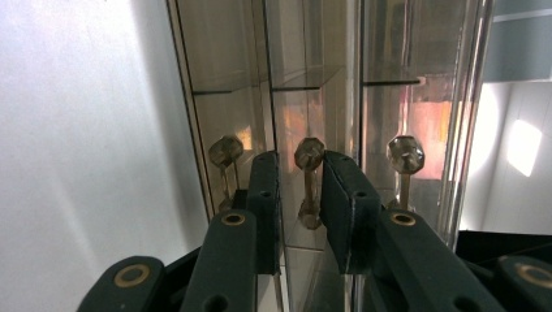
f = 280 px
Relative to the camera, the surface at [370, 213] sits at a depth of 7.2 cm.
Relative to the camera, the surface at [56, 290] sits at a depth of 7.2 cm.
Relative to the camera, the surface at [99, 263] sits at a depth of 8.3 cm.
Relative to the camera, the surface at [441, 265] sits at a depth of 5.4 cm.
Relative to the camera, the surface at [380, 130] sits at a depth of 8.4 cm.
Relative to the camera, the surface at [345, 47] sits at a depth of 7.8 cm.
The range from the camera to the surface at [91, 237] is 8.1 cm.
